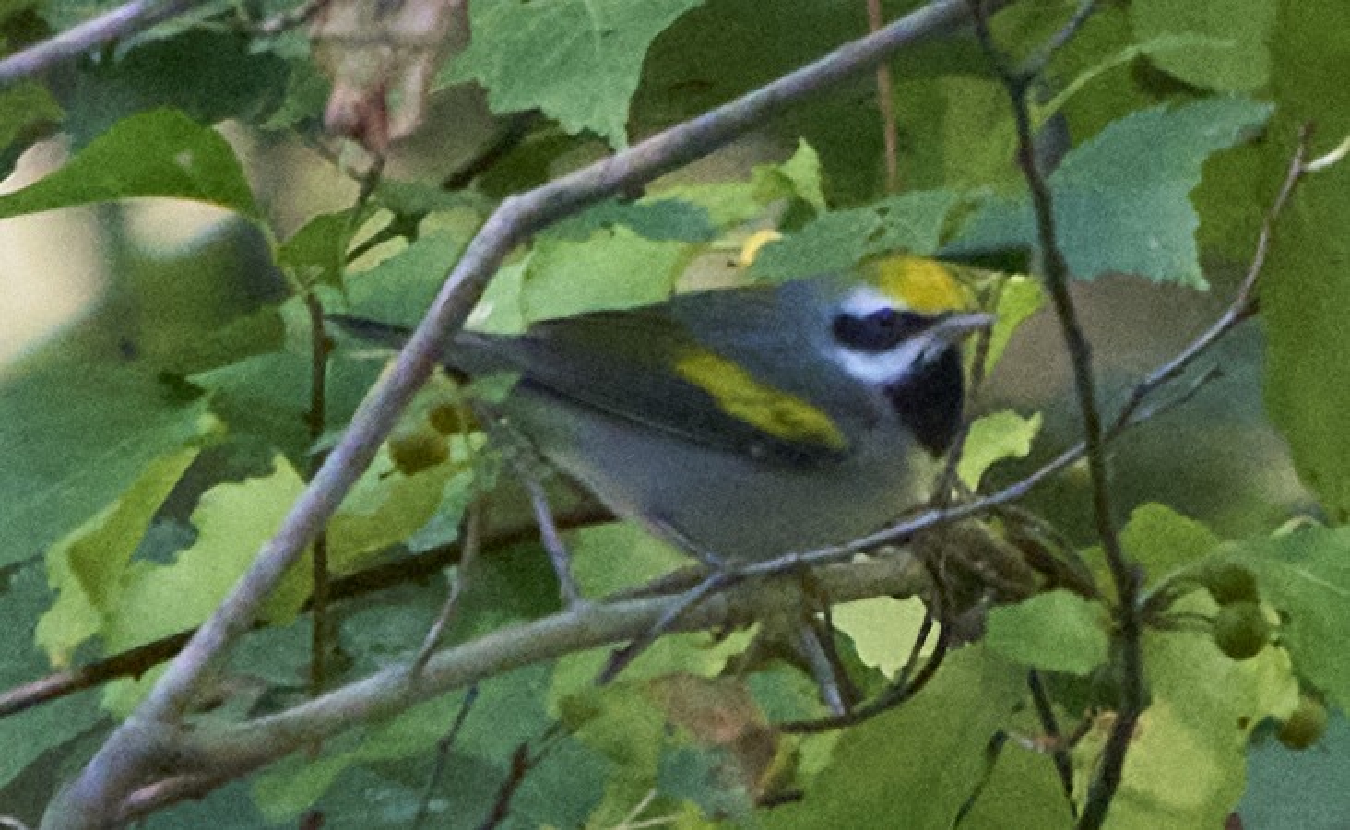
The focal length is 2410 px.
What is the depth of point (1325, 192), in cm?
37.5
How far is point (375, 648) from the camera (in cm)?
38.9
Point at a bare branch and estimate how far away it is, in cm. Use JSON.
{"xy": [487, 661], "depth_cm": 32.2}
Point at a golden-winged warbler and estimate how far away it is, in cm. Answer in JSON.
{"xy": [738, 410], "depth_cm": 45.2}
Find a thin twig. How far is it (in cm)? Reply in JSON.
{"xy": [314, 463], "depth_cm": 37.5}
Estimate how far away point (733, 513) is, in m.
0.45
